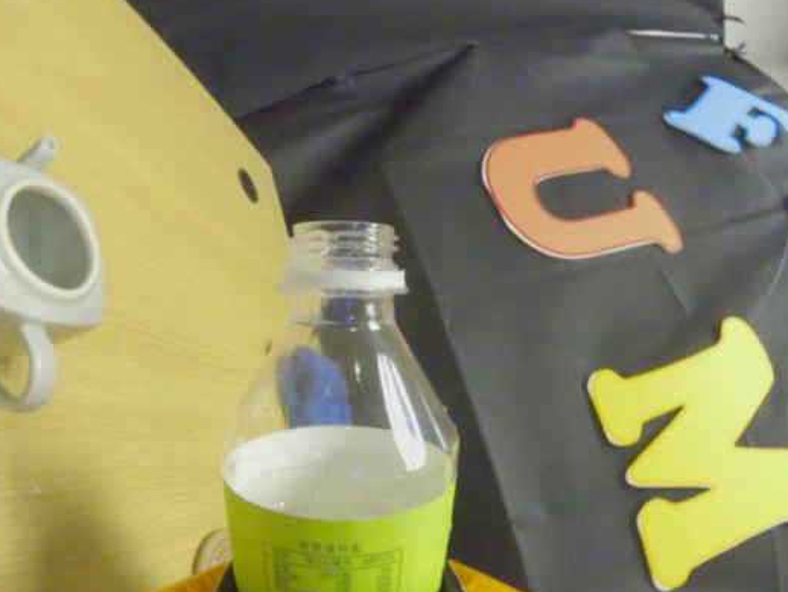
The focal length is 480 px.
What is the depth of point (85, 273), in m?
0.147
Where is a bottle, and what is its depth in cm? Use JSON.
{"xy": [341, 448], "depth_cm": 10.6}
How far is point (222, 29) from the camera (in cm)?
69.1
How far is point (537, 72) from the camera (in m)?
0.835
